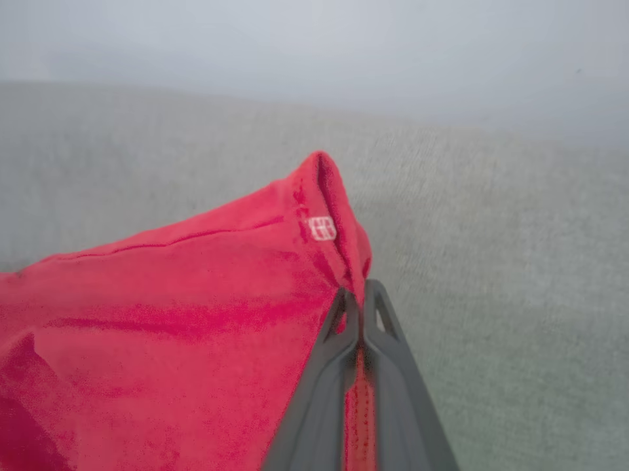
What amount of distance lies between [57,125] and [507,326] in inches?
19.67

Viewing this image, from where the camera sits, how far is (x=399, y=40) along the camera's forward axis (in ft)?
1.10

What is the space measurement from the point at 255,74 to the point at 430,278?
1.245ft

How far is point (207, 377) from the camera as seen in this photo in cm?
17.0

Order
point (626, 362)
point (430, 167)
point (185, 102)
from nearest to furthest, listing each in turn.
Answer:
point (626, 362)
point (430, 167)
point (185, 102)

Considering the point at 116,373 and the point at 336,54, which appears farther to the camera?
the point at 336,54

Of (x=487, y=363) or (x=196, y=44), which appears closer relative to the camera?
(x=487, y=363)

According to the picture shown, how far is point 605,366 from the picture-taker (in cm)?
15.7

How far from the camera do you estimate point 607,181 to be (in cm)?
20.0

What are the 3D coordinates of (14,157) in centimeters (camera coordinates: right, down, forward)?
(-33.6, -8.8, 38.9)

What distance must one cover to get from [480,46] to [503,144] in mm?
149

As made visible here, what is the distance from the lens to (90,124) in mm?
378

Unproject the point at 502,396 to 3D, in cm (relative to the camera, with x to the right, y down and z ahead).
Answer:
(10.2, 8.8, 16.4)

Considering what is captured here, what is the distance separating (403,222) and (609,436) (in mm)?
164

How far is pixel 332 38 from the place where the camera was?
362 millimetres

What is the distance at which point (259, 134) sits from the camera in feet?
0.98

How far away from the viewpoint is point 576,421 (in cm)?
15.0
